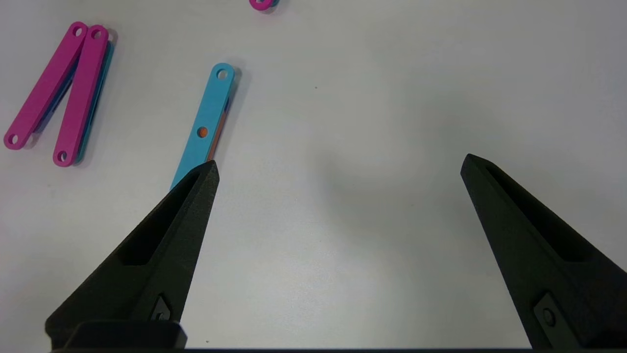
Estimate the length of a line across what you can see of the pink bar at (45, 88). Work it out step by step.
Physical span: about 12.8 cm
Edge pixels: (10, 148), (84, 24)
Span in the image = sqrt((84 - 10)^2 + (148 - 24)^2) = 144 px
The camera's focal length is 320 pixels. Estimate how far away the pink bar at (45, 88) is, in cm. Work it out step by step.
Depth = focal length * physical span / span in the image = 320 * 12.8 / 144 = 28.4 cm
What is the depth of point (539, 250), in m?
0.077
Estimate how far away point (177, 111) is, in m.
0.273
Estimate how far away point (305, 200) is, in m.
0.248
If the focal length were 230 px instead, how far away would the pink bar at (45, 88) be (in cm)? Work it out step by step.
Depth = focal length * physical span / span in the image = 230 * 12.8 / 144 = 20.4 cm
